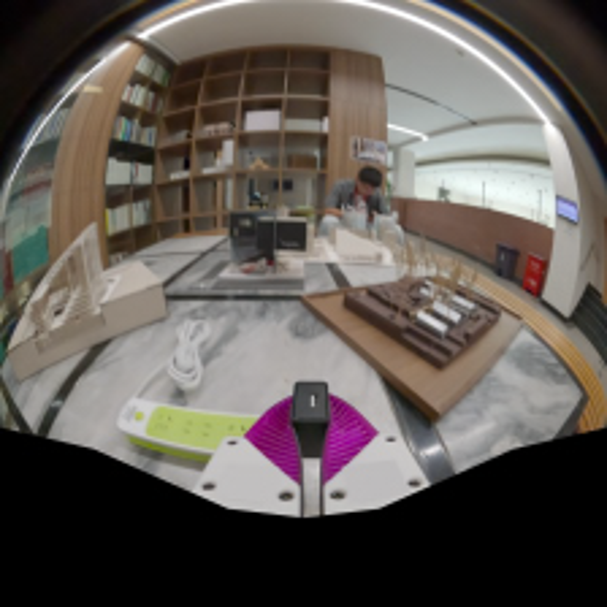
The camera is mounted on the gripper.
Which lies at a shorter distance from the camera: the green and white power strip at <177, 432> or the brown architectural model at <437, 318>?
the green and white power strip
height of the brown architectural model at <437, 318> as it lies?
49 millimeters
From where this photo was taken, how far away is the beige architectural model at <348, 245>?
1136 millimeters
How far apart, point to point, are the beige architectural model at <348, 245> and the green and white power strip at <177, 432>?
1084 millimeters
